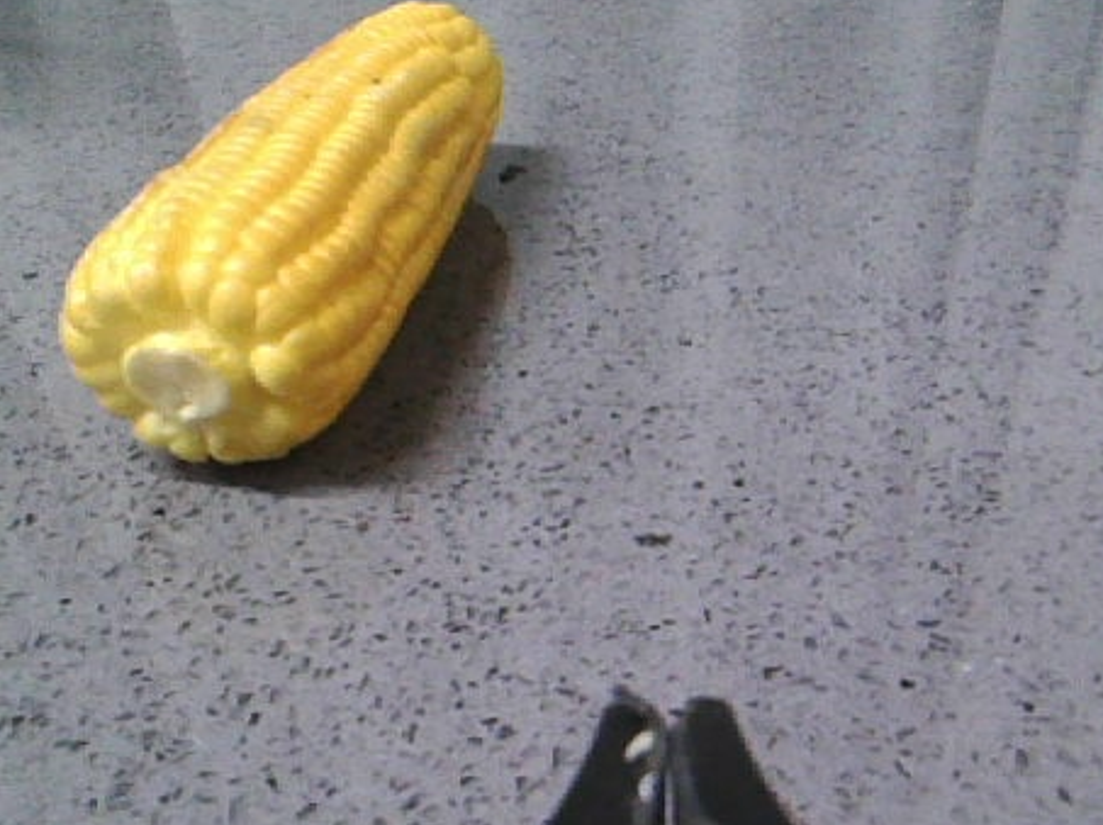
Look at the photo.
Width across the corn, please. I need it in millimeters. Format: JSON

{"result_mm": 50}

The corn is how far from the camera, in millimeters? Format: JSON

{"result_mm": 199}

